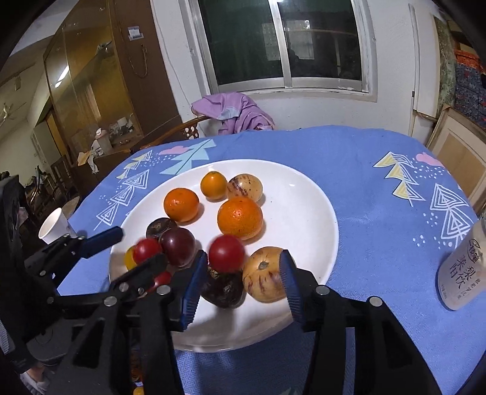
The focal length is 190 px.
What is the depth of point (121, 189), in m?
0.371
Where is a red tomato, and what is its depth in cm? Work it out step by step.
Position in the image: (227, 250)
Edge pixels: (226, 234), (226, 272)
Size in pixels = 272 - 234 = 38 px
True size ≈ 3.1 cm
Distance = focal length * true size / size in pixels = 190 * 3.1 / 38 = 15.5 cm
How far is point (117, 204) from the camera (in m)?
0.324
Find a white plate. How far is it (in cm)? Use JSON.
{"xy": [301, 222], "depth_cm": 20.0}
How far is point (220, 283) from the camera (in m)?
0.142
